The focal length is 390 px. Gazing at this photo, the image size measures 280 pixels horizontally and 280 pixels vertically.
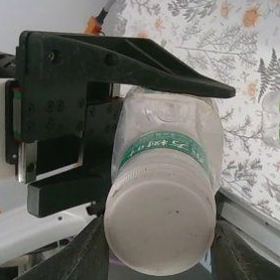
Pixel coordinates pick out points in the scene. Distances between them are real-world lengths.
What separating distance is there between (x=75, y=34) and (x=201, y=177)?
0.124 meters

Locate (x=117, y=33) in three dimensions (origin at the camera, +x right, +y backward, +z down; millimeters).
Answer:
(-39, -723, -190)

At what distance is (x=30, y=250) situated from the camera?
491mm

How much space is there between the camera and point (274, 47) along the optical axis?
1.403ft

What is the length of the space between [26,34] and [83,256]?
0.461ft

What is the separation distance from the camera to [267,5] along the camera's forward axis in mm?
434

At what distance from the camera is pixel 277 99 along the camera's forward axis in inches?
14.33

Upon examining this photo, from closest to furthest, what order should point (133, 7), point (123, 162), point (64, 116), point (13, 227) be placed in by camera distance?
1. point (123, 162)
2. point (64, 116)
3. point (13, 227)
4. point (133, 7)

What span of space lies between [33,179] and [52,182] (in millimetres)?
18

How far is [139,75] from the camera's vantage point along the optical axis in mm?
232

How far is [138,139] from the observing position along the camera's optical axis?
17.3 centimetres

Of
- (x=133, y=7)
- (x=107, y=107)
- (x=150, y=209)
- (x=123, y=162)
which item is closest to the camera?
(x=150, y=209)

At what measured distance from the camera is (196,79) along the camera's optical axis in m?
0.244

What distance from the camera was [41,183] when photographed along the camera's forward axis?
0.232 meters

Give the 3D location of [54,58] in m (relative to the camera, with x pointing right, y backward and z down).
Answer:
(-0.044, -0.213, -0.042)

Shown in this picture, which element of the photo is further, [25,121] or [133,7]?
[133,7]

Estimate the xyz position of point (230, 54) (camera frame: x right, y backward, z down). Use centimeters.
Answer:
(11.1, -48.7, -10.4)

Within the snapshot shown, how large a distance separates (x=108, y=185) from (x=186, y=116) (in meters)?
0.085

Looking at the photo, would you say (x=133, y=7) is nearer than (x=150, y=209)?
No

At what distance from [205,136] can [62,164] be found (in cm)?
10.9

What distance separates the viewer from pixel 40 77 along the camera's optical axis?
21.1cm

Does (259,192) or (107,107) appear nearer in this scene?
(107,107)

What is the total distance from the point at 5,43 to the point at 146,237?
65.0 centimetres
